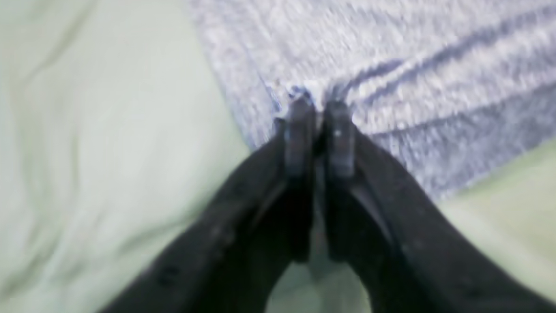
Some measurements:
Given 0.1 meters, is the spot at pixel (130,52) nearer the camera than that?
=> No
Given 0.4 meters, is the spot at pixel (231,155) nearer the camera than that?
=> Yes
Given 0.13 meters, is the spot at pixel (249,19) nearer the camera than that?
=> No
